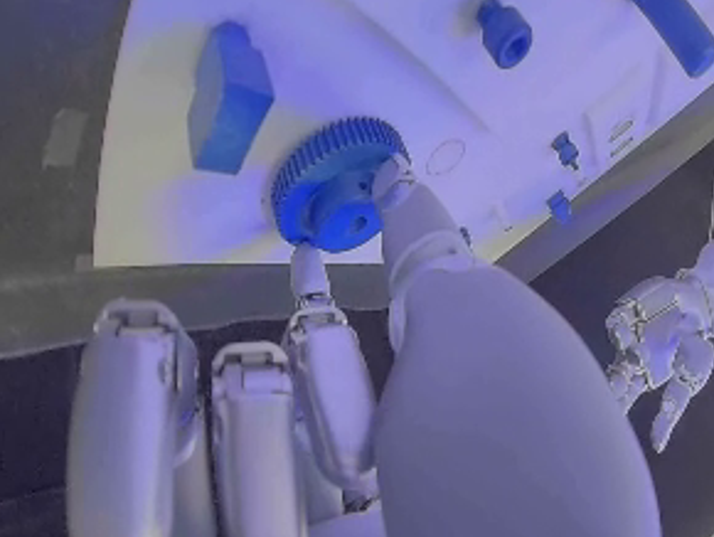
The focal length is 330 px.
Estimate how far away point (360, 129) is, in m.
0.114
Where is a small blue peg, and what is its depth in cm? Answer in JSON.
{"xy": [505, 28], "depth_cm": 7.5}
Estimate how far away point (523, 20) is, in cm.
7.5
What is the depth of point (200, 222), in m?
0.119
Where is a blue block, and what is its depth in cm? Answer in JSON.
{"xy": [230, 92], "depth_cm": 5.7}
